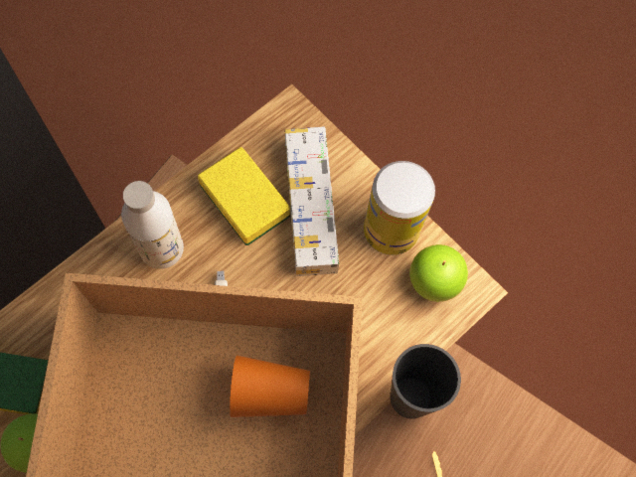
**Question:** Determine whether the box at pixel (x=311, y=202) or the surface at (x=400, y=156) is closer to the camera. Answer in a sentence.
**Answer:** That's the box at pixel (x=311, y=202).

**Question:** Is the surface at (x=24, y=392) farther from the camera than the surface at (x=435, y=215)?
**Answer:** no

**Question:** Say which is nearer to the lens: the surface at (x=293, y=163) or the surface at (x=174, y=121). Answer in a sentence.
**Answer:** The surface at (x=293, y=163) is closest.

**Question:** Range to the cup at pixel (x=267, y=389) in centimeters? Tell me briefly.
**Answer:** About 83.6 centimeters from the camera.

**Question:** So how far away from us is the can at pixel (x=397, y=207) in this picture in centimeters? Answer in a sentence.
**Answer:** I'd say 84.9 centimeters.

